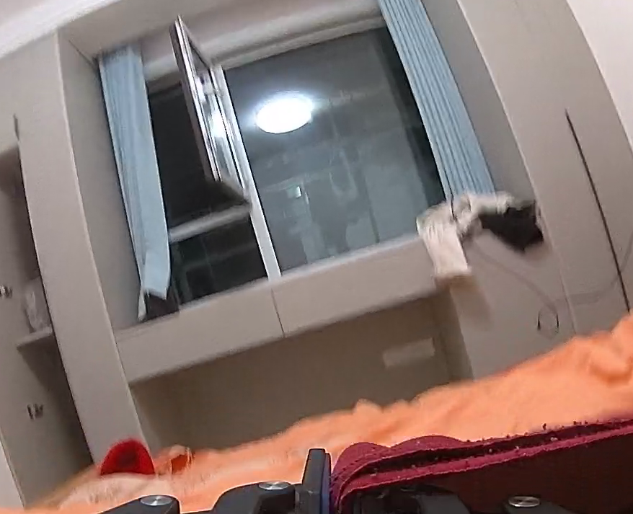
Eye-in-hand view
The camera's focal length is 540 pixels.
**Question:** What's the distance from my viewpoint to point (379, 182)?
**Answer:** about 3.0 meters

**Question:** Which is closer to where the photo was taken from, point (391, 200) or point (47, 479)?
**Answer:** point (47, 479)

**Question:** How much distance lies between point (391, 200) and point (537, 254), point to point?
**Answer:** about 1.1 meters

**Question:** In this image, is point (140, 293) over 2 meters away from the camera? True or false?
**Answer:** true

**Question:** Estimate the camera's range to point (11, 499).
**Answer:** about 1.8 meters

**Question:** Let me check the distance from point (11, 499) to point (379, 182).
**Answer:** about 2.5 meters

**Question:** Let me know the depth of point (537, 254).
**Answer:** about 2.0 meters

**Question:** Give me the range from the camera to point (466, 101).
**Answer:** about 2.5 meters

